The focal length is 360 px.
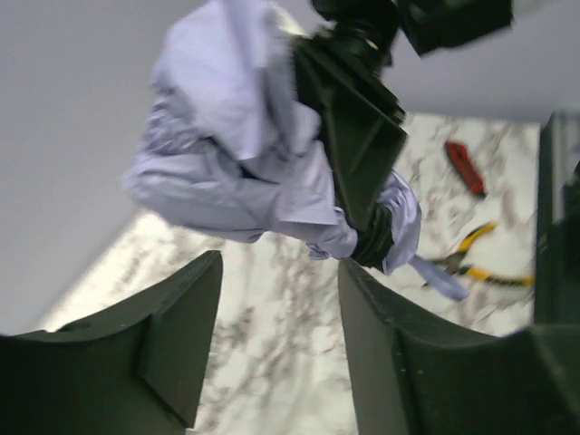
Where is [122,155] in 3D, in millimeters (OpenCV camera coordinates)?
(-328, -128, 681)

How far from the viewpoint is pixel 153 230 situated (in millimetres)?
698

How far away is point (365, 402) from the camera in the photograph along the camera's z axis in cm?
9.5

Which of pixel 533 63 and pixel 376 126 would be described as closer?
pixel 376 126

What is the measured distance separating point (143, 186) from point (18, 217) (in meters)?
0.492

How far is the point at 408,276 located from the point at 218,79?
1.523 feet

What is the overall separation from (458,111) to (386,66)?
621 millimetres

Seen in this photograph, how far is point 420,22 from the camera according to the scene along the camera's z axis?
0.871 ft

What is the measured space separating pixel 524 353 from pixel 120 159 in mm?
746

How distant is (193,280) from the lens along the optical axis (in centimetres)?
11.1

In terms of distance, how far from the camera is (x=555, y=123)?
2.411 ft

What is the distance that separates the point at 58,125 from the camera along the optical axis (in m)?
0.557

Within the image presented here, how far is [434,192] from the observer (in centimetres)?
66.1

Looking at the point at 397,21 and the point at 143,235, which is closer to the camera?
the point at 397,21

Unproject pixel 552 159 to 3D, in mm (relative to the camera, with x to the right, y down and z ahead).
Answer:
(502, -121, 678)

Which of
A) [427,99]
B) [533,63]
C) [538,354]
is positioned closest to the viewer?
[538,354]

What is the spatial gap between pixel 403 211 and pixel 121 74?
1.995 ft

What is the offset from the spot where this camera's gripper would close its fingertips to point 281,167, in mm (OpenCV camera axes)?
(0, -50, 54)

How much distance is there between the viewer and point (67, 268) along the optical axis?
63.0 centimetres

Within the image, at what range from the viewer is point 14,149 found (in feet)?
1.668

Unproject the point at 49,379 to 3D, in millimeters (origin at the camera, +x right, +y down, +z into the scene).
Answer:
(-35, 23, 51)

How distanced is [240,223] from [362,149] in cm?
10.1

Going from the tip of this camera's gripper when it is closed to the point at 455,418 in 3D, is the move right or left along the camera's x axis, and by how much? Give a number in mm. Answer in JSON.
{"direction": "right", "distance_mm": 30}

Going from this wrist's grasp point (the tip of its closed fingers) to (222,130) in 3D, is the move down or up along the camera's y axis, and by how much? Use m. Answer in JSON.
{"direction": "up", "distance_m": 0.064}

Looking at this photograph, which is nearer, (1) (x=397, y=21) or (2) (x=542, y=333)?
(2) (x=542, y=333)

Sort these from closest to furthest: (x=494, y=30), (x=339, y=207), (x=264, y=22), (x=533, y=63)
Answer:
(x=264, y=22) < (x=339, y=207) < (x=494, y=30) < (x=533, y=63)

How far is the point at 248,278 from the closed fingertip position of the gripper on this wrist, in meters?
0.456
